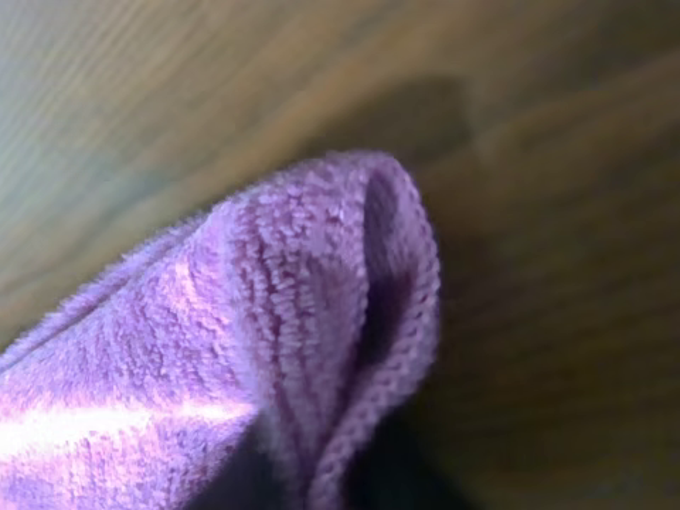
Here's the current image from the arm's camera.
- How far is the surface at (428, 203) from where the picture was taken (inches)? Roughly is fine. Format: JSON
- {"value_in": 3}
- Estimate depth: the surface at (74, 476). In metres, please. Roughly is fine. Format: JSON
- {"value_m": 0.15}
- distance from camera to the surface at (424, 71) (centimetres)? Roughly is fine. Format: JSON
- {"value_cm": 9}
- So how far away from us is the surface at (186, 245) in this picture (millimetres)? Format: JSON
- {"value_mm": 114}
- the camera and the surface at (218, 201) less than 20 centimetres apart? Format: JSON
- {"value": true}
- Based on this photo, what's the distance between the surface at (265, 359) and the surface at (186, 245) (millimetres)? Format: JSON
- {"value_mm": 45}
